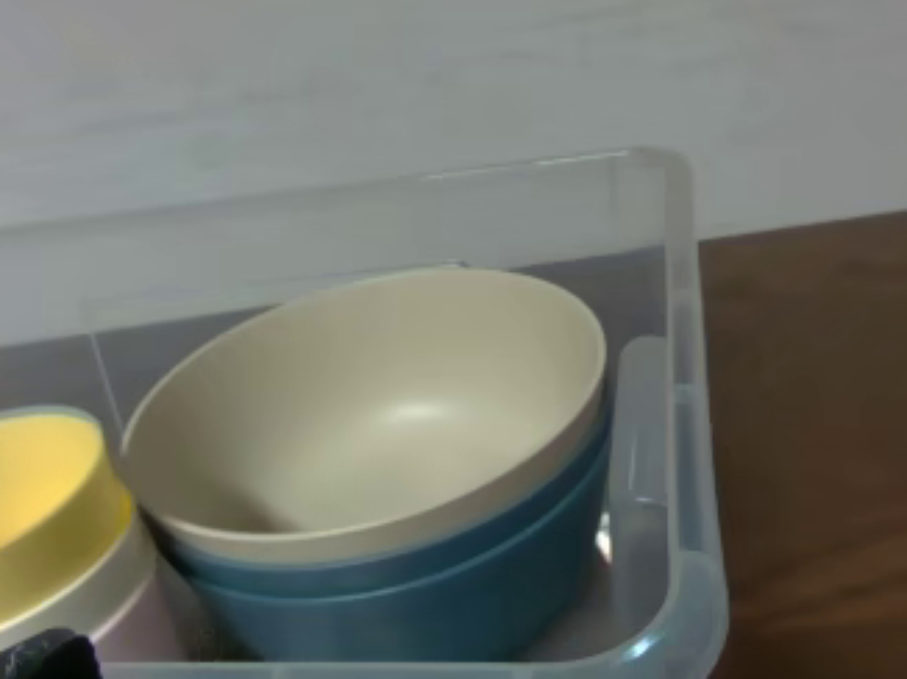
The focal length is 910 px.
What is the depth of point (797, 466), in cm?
37.9
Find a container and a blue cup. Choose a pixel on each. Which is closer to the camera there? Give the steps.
Container: pixel (45, 301), depth ≈ 43.3 cm
Blue cup: pixel (466, 613), depth ≈ 26.3 cm
Depths: 26.3 < 43.3
Closer to the camera: blue cup
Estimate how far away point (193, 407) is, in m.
0.330
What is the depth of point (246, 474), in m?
0.348
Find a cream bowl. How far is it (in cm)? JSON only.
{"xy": [385, 407], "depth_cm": 38.3}
